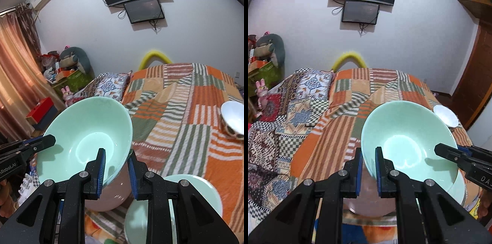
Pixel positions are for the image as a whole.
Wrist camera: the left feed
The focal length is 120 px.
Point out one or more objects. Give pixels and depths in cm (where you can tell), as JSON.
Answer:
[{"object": "smaller white bowl", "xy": [238, 120]}, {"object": "mint-green plate", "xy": [208, 195]}, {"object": "ribbed striped patchwork bedspread", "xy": [183, 116], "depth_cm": 35.3}]

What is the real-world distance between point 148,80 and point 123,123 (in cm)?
61.7

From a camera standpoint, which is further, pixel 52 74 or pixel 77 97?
pixel 52 74

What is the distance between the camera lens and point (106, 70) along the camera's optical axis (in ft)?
5.098

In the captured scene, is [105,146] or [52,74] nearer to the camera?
[105,146]

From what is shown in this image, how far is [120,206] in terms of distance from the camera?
8.47 inches

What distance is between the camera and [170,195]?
0.203ft

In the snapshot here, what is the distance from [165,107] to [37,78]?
5.470 ft

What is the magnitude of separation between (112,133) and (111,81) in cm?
66.8

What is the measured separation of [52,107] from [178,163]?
1.061 metres

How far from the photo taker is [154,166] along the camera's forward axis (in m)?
0.263

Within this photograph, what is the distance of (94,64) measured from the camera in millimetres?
1524

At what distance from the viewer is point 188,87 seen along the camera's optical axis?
1.576 feet

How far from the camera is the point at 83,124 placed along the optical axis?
0.178m

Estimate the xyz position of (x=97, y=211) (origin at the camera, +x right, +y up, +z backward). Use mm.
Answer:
(-55, -213, -212)

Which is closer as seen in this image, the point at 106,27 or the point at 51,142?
the point at 51,142

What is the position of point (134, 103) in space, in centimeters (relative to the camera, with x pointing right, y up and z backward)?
(5.8, 8.4, -52.7)

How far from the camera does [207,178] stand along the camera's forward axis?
18.3 centimetres
